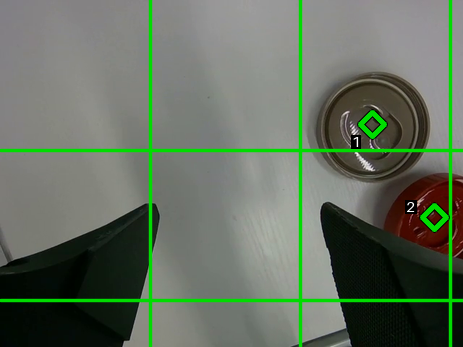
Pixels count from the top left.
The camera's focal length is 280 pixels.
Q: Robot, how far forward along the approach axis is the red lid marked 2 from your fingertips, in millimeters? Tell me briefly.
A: 76 mm.
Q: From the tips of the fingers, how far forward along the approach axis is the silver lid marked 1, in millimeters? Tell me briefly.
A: Around 157 mm forward.
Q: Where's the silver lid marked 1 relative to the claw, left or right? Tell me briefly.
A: Confirmed: right.
